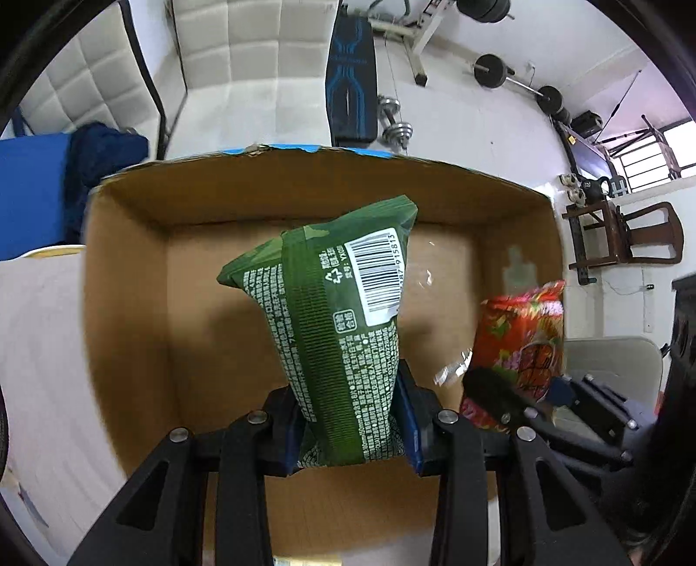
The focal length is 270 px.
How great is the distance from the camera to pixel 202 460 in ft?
0.185

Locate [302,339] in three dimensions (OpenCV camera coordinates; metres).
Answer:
(-0.012, 0.012, 0.069)

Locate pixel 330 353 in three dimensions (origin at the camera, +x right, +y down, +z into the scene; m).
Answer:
(-0.005, 0.016, 0.070)

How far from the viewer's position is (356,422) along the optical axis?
77mm

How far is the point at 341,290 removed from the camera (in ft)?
0.219

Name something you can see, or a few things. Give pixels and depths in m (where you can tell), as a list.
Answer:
- black bench [353,87]
- green snack bag [339,322]: 0.068 m
- pale cloth [39,348]
- red bag [522,335]
- open cardboard box [126,279]

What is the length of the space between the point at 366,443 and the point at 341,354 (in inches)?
1.39

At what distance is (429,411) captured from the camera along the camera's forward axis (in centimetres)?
7.5

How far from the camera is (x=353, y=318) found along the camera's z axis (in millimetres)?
68

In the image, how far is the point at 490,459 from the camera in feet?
0.189

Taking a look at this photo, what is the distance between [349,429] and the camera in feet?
0.254

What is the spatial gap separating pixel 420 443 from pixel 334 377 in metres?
0.031

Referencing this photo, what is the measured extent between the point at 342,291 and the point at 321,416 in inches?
1.56

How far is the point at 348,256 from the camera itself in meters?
0.068
